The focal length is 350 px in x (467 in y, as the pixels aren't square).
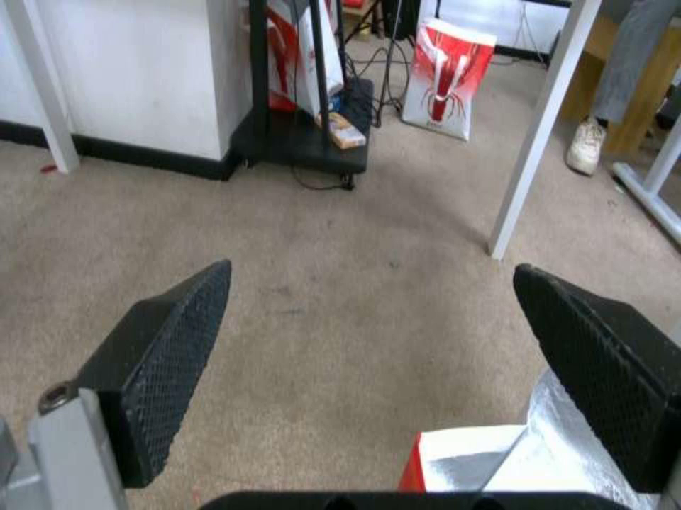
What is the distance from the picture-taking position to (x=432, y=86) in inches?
54.24

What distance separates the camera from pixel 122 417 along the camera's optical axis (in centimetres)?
6.2

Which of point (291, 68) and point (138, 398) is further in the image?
point (291, 68)

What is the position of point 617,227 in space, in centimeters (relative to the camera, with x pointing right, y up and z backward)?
(90.5, 7.4, -112.1)

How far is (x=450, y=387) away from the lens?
0.637m

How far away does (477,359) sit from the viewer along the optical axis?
690 millimetres

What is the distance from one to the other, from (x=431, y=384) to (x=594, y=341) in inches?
23.13

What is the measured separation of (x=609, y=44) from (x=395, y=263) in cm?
142.6

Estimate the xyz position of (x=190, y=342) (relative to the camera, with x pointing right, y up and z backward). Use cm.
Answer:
(-3.8, -1.6, -8.6)

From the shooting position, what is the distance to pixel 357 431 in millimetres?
563

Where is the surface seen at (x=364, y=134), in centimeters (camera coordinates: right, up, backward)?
(7.3, 31.7, -117.4)

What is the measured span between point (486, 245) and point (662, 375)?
3.162ft

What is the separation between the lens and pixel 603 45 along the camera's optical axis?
154.1 cm

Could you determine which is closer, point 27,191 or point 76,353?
point 76,353

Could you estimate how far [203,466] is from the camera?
0.497 metres

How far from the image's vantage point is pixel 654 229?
3.749 ft

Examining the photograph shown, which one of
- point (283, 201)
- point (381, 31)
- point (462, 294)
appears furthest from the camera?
point (381, 31)

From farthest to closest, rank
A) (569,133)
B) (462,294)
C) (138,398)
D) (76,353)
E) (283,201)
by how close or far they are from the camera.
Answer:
(569,133), (283,201), (462,294), (76,353), (138,398)

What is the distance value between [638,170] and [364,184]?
4.226 ft

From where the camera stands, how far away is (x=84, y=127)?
3.224 ft

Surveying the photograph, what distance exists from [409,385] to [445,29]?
1.133m

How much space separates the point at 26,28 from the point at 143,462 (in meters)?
1.115

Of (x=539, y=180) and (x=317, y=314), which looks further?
(x=539, y=180)
